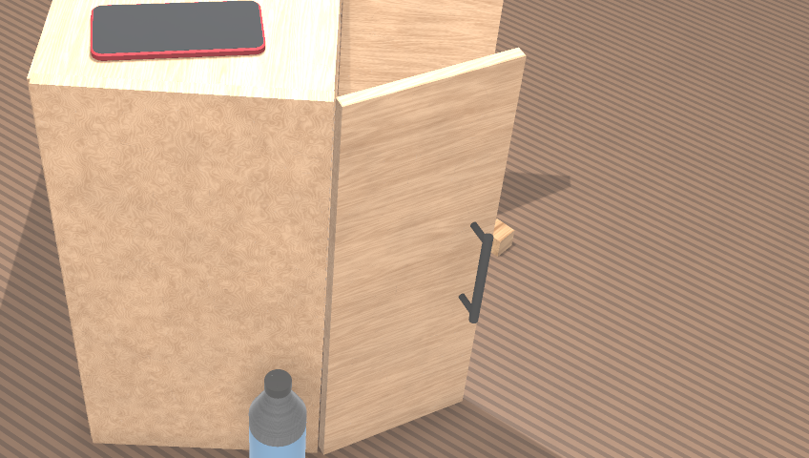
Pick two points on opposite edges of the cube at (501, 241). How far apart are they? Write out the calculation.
Actual size ≈ 4.3 cm
Edge pixels: (499, 254), (505, 224)
Size in the image = √((505 - 499)² + (254 - 224)²) = 31 px
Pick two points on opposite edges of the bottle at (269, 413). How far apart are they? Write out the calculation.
Actual size ≈ 6.2 cm
Edge pixels: (249, 413), (305, 413)
Size in the image = 305 - 249 = 56 px
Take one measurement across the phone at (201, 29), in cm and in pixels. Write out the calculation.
Actual size ≈ 15.8 cm
Edge pixels: (91, 33), (262, 27)
Size in the image = √((262 - 91)² + (33 - 27)²) = 171 px
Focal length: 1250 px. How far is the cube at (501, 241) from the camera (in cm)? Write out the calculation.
Depth = focal length · actual size / size in the image = 1250 · 4.3 / 31 = 173.4 cm
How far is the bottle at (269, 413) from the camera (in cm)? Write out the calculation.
Depth = focal length · actual size / size in the image = 1250 · 6.2 / 56 = 138.4 cm
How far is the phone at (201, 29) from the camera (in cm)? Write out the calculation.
Depth = focal length · actual size / size in the image = 1250 · 15.8 / 171 = 115.5 cm
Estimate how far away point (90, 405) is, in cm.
146.6
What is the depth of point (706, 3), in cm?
226.1
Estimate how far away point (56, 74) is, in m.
1.128
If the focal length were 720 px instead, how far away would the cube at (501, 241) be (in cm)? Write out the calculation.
Depth = focal length · actual size / size in the image = 720 · 4.3 / 31 = 99.9 cm
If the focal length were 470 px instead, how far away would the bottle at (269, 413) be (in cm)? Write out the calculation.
Depth = focal length · actual size / size in the image = 470 · 6.2 / 56 = 52.0 cm
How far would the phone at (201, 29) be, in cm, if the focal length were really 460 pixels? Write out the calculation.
Depth = focal length · actual size / size in the image = 460 · 15.8 / 171 = 42.5 cm
